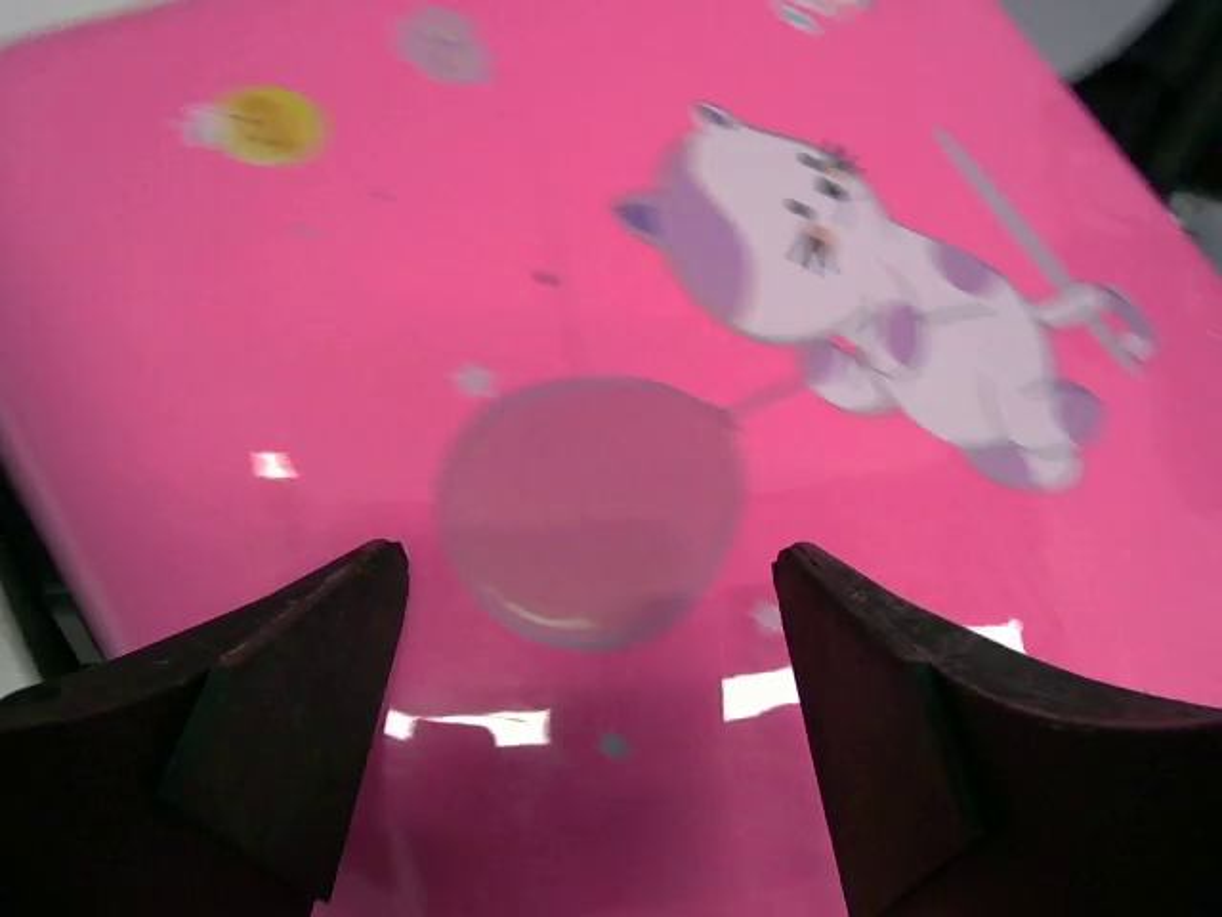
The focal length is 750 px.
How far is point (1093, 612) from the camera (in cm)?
20.4
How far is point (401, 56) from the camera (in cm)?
20.0
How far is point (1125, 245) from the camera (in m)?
0.257
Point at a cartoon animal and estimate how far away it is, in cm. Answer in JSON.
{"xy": [770, 228], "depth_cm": 21.2}
